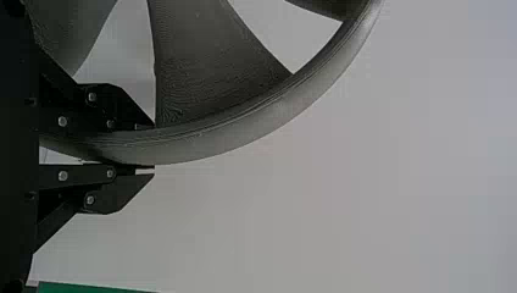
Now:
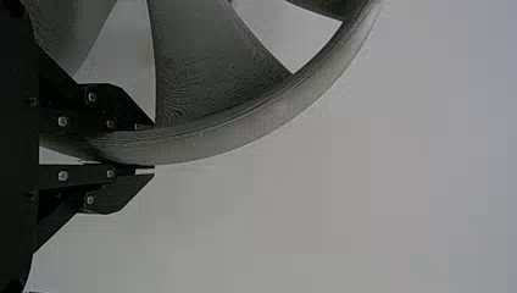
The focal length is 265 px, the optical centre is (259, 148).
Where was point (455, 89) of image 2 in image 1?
[366, 135]
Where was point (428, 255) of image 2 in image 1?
[344, 253]
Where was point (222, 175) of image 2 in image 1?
[199, 192]
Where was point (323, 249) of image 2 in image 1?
[271, 248]
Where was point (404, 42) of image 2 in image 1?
[333, 100]
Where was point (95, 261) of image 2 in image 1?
[98, 257]
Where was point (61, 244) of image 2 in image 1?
[70, 243]
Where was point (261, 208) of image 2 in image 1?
[227, 217]
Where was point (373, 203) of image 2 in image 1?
[307, 215]
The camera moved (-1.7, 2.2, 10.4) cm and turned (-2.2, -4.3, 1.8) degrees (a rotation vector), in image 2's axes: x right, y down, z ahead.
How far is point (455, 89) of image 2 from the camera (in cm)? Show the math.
In image 1: (366, 135)
Lens distortion: small
With the camera's turn undone = (366, 135) rotated by (2.2, 4.3, -1.8) degrees = (390, 120)
Parallax in x = 390 - 455 = -65 px
Pixels from centre = 390 - 259 = 131 px
Depth = (focal length * move right - pixels from centre * move ahead) / parallax = (265 * (-1.7) - 131 * 10.4) / (-65) = (-450.5 - 1362.4) / (-65) = -1812.9 / (-65) = 27.9 cm
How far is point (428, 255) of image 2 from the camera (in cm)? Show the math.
In image 1: (344, 253)
Lens distortion: small
With the camera's turn undone = (344, 253) rotated by (2.2, 4.3, -1.8) degrees = (368, 241)
Parallax in x = 368 - 428 = -60 px
Pixels from centre = 368 - 259 = 109 px
Depth = (focal length * move right - pixels from centre * move ahead) / parallax = (265 * (-1.7) - 109 * 10.4) / (-60) = (-450.5 - 1133.6) / (-60) = -1584.1 / (-60) = 26.4 cm
